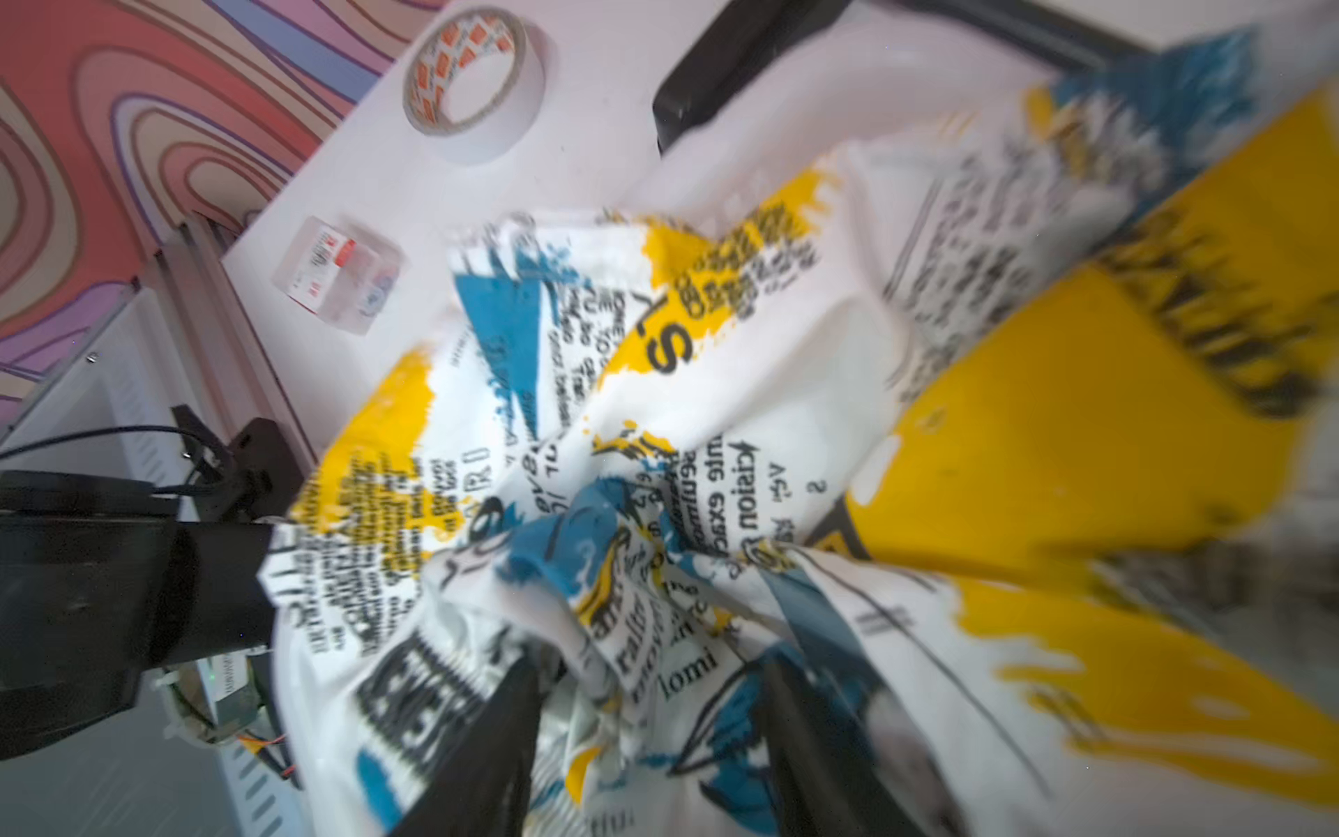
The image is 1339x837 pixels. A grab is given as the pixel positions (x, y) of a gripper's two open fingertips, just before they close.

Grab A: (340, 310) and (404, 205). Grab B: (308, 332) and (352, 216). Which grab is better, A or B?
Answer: B

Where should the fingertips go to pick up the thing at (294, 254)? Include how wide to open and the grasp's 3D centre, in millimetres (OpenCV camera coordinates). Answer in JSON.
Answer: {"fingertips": [[312, 329], [370, 231]], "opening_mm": 72, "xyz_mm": [-203, -85, 311]}

